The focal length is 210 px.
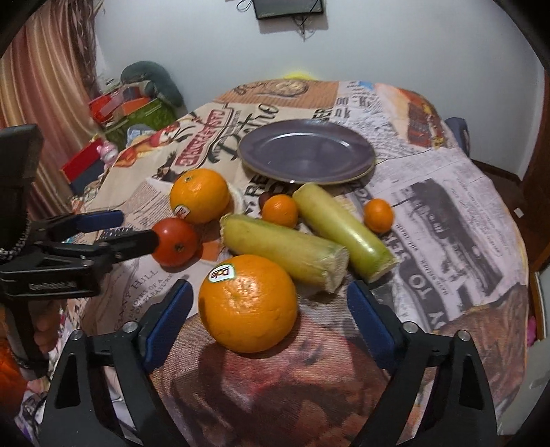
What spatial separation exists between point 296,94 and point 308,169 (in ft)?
1.254

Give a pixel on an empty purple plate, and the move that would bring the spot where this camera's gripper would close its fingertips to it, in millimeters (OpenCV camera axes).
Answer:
(306, 151), offset (53, -147, 163)

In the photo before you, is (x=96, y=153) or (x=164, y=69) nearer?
(x=96, y=153)

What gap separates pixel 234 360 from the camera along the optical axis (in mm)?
128

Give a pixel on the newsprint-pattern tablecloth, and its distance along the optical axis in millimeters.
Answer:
(447, 206), 195 millimeters

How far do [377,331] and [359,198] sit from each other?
0.181 m

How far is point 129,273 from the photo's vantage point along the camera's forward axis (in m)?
0.179

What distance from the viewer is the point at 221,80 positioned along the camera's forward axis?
120.3cm

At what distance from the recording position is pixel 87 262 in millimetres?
82

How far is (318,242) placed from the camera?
0.481 feet

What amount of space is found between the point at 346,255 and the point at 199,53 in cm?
161.9

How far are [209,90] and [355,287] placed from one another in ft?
5.368

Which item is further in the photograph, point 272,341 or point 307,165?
point 307,165

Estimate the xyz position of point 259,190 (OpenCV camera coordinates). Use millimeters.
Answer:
(-11, -46, 257)

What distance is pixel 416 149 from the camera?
27.2 centimetres

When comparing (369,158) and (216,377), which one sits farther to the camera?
(369,158)

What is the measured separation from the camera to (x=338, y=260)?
0.140 meters

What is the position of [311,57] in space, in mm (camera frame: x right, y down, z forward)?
(263, -1035, 964)

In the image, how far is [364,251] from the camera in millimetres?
155
